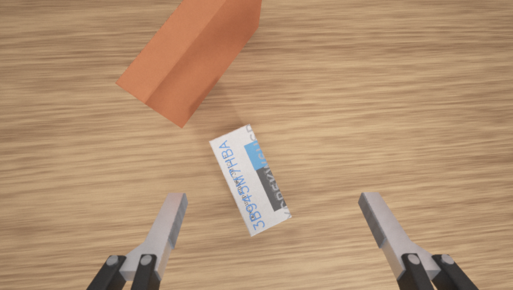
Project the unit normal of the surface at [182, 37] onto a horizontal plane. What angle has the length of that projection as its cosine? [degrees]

90

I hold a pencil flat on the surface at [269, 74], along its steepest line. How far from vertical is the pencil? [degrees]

90

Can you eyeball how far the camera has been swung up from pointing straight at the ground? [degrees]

7

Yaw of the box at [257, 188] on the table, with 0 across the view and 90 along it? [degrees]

66

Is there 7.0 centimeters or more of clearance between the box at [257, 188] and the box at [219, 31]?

No.

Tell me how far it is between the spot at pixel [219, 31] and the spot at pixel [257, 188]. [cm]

11.6

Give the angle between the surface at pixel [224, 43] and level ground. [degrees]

90

